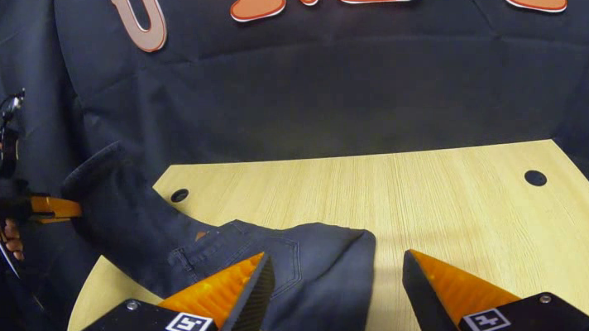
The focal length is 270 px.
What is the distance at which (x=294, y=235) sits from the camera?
0.376m

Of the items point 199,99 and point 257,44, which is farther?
point 199,99

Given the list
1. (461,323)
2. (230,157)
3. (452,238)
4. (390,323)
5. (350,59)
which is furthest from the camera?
(230,157)

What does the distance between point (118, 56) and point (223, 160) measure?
514mm

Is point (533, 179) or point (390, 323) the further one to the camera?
point (533, 179)

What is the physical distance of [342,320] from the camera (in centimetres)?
27.7

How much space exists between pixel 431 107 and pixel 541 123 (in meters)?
0.286

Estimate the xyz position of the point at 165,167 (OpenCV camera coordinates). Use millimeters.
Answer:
(-448, 16, 847)

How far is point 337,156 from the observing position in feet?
2.047

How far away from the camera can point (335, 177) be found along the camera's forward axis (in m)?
0.559

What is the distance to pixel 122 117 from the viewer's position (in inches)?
30.21

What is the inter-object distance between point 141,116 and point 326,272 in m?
0.751

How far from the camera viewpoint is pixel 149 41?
552mm

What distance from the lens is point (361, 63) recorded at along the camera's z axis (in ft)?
1.446

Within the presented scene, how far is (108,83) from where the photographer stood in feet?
2.280

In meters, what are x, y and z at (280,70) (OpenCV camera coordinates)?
(-0.033, -0.214, 0.502)

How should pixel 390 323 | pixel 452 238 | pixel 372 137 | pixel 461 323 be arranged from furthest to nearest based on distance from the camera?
pixel 372 137 → pixel 452 238 → pixel 390 323 → pixel 461 323

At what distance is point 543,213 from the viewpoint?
11.41 inches

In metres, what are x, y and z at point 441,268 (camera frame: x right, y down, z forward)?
(0.071, 0.061, 0.110)

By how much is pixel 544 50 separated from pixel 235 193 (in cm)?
74.5

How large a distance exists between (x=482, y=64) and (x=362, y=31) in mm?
235

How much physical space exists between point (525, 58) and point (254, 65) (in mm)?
546

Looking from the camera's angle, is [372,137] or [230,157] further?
[230,157]
